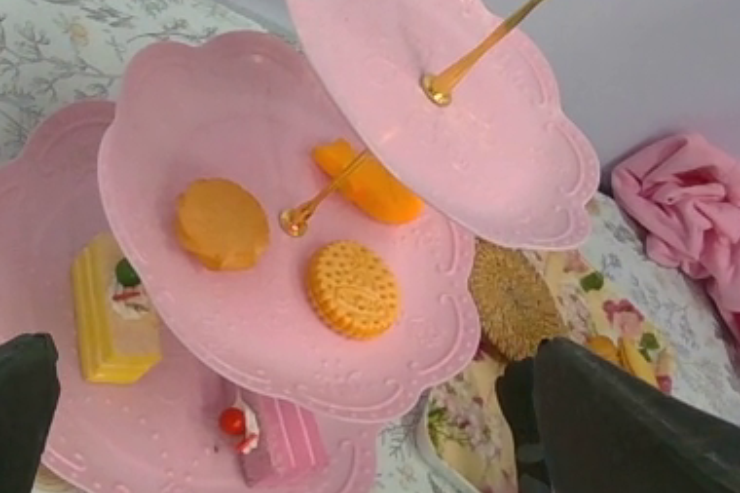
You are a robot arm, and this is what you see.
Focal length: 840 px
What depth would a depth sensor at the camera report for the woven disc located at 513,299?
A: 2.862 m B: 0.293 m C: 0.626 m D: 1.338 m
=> C: 0.626 m
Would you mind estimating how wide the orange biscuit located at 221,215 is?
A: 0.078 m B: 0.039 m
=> B: 0.039 m
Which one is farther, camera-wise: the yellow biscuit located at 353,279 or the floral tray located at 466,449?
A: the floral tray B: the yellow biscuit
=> A: the floral tray
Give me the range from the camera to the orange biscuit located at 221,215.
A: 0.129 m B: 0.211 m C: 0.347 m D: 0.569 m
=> C: 0.347 m
